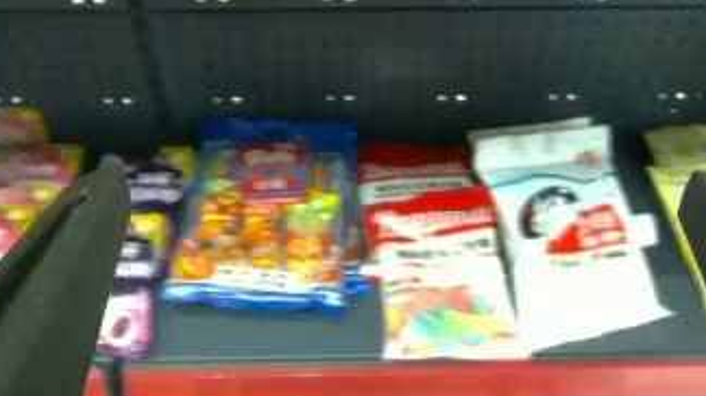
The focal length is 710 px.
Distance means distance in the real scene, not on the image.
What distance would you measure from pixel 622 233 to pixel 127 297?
45.3cm

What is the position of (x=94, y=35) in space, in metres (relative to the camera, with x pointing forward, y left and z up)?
(0.697, 0.249, 0.156)

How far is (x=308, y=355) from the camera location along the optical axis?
0.61 metres

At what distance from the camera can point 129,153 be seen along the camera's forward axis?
0.77 meters

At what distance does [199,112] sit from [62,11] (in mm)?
163

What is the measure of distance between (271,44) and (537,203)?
30.1 centimetres

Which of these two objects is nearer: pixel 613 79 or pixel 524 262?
pixel 524 262

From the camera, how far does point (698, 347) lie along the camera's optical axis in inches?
24.60

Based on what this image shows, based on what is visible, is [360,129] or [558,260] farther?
[360,129]

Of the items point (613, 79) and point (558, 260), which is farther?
point (613, 79)

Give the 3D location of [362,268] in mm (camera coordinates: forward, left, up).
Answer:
(662, -10, -67)

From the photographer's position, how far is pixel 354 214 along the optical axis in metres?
0.70

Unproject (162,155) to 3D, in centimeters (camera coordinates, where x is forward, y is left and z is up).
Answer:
(75.3, 19.9, 4.3)

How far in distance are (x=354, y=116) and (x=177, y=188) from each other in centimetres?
20.2

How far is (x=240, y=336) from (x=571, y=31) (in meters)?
0.44

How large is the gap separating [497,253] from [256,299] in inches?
8.68

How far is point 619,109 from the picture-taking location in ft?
2.58

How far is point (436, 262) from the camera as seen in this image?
2.097 ft

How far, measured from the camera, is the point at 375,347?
0.61m

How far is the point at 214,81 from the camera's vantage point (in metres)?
0.74

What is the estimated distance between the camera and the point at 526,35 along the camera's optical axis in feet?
2.35
